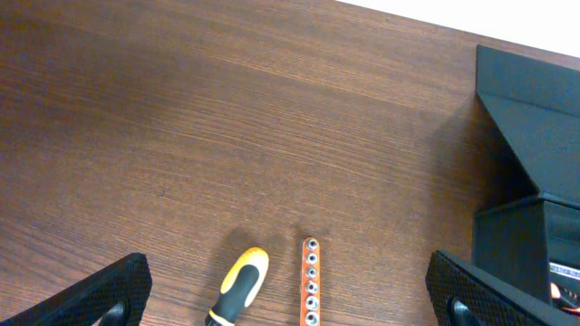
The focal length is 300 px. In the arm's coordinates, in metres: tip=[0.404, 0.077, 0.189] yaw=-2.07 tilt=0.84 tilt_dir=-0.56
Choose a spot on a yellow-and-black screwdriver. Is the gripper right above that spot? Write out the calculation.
Yellow-and-black screwdriver: pixel (242, 282)
Going straight down, the gripper lands at: (274, 275)
Offset right in the picture ≈ -0.028 m
Offset up in the picture ≈ -0.005 m
Picture right, in the arm's axes = (cos(yaw), sin(yaw)) = (cos(-2.07), sin(-2.07)) = (-0.479, -0.878)
Picture up, in the arm's axes = (-sin(yaw), cos(yaw)) = (0.878, -0.479)
Move = offset right * picture right + offset up * picture up = -0.028 * (-0.479, -0.878) + (-0.005) * (0.878, -0.479) = (0.009, 0.027) m
Goal = tip + move = (0.404, 0.077) + (0.009, 0.027) = (0.413, 0.104) m
Length of the move = sqrt(0.009^2 + 0.027^2) = 0.028 m
Lined up (within 0.02 m)? 0.028 >= 0.02, so no
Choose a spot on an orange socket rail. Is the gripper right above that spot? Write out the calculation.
Orange socket rail: pixel (311, 245)
Going straight down, the gripper lands at: (274, 275)
Offset right in the picture ≈ 0.032 m
Offset up in the picture ≈ 0.027 m
Picture right, in the arm's axes = (cos(yaw), sin(yaw)) = (cos(-2.07), sin(-2.07)) = (-0.479, -0.878)
Picture up, in the arm's axes = (-sin(yaw), cos(yaw)) = (0.878, -0.479)
Move = offset right * picture right + offset up * picture up = 0.032 * (-0.479, -0.878) + 0.027 * (0.878, -0.479) = (0.008, -0.041) m
Goal = tip + move = (0.404, 0.077) + (0.008, -0.041) = (0.412, 0.036) m
Length of the move = sqrt(0.008^2 + (-0.041)^2) = 0.042 m
Lined up (within 0.02 m)? 0.042 >= 0.02, so no
